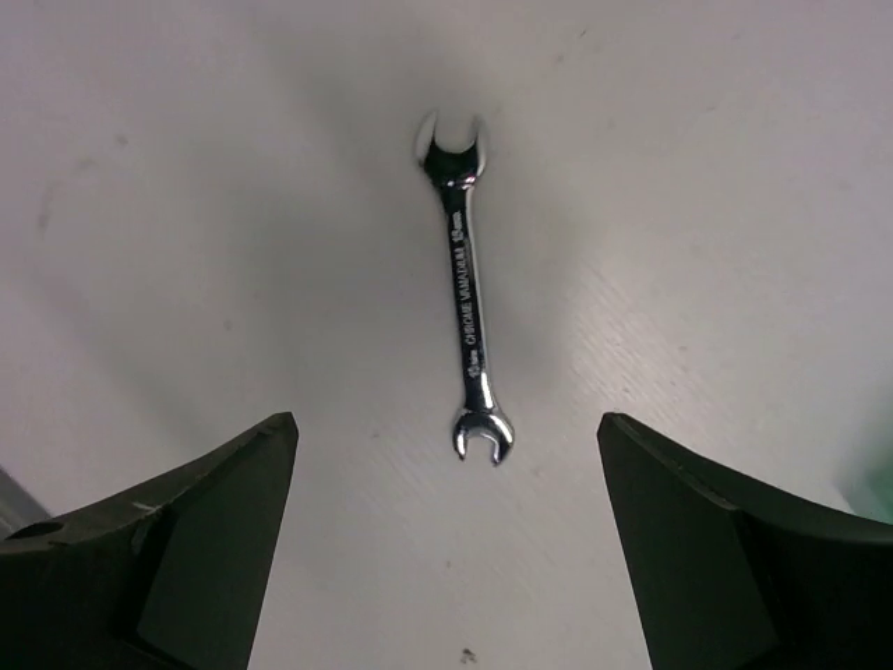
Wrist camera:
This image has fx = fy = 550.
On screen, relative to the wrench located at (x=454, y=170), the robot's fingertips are lower.
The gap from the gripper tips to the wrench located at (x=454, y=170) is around 5.1 in.
